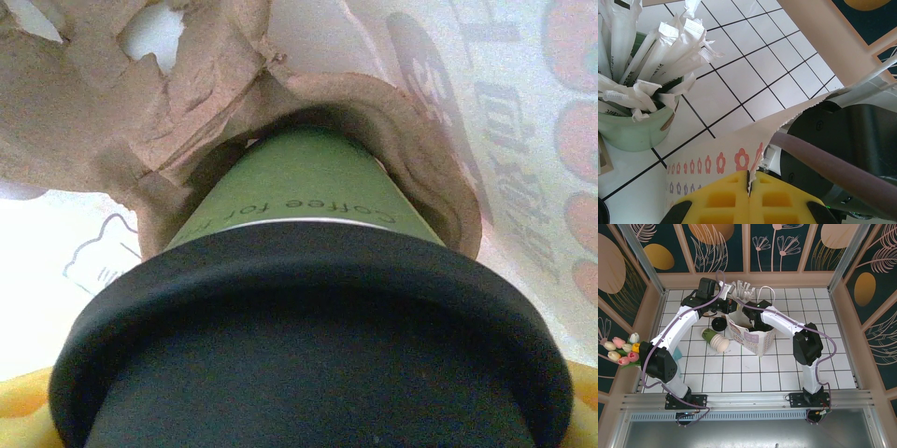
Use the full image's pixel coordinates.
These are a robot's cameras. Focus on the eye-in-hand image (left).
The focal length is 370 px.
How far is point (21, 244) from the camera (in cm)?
17.0
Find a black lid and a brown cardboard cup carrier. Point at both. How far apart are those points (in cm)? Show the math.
Black lid: at (308, 327), depth: about 5.4 cm
Brown cardboard cup carrier: at (215, 84), depth: about 13.2 cm
Offset across the image: about 7.3 cm
Depth offset = 13.2 - 5.4 = 7.8 cm
Distance = sqrt(offset across the image^2 + depth offset^2) = sqrt(7.3^2 + 7.8^2) = 10.7 cm
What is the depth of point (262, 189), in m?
0.083
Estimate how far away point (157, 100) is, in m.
0.137
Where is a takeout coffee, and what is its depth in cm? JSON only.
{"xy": [303, 182], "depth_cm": 8.4}
